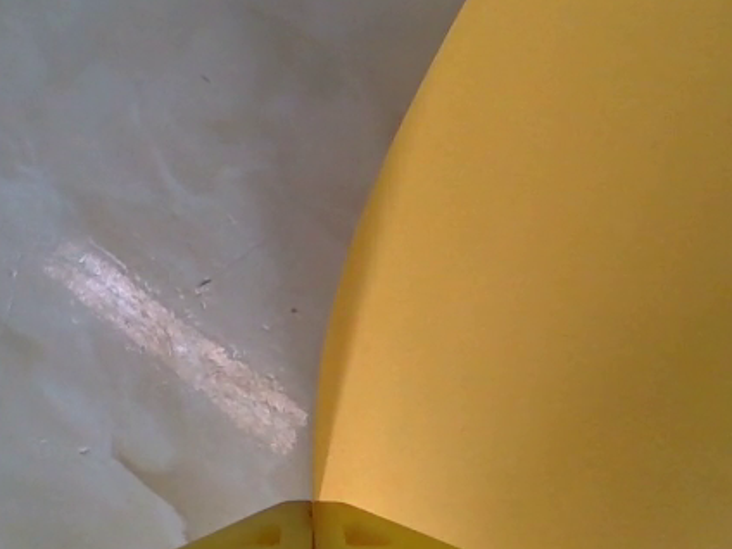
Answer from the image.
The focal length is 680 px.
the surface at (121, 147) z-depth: 12 centimetres.
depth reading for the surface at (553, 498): 11 centimetres.
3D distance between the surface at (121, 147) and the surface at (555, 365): 8 centimetres.
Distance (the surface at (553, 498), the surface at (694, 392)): 3 centimetres.
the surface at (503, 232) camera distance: 11 centimetres.
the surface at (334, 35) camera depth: 11 centimetres.
